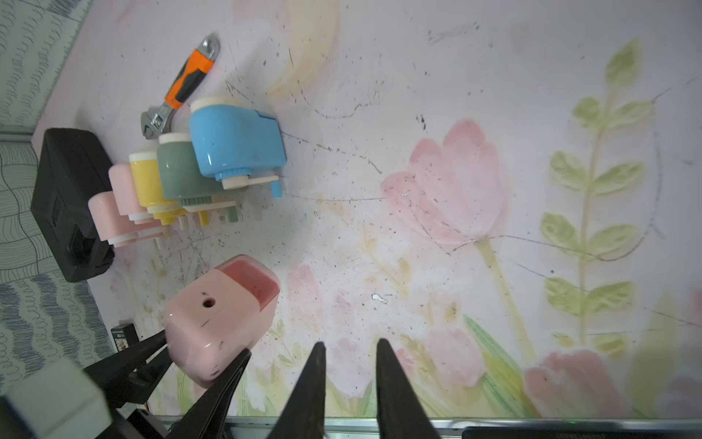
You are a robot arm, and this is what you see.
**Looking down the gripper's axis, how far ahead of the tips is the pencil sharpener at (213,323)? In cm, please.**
7 cm

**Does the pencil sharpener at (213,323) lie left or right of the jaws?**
Left

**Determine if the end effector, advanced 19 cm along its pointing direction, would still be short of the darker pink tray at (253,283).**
No

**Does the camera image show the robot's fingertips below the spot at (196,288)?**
Yes

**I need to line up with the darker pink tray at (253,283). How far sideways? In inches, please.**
Left 3 in

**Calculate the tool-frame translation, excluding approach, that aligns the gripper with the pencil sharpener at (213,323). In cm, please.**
Left 10 cm, down 6 cm

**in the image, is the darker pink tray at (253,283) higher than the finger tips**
Yes

